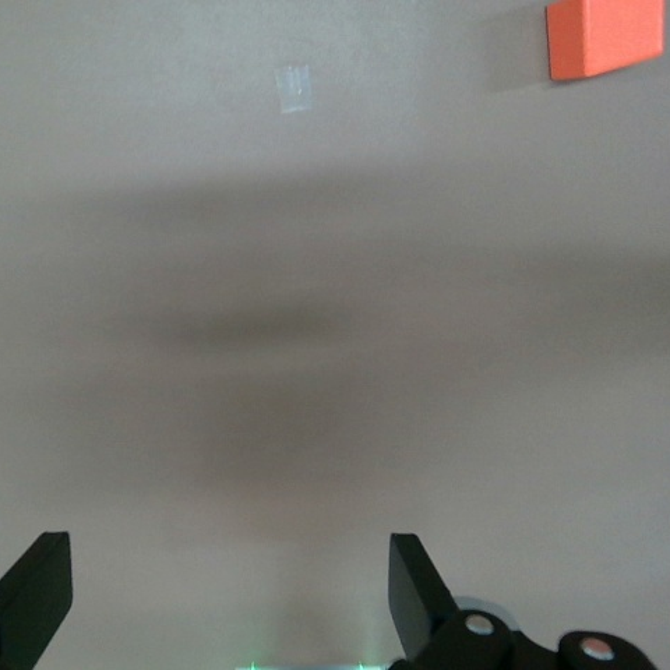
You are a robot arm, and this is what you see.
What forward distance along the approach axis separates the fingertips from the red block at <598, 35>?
roughly 20.3 centimeters
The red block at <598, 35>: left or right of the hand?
right
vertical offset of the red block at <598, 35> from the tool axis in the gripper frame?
up 24.2 centimeters
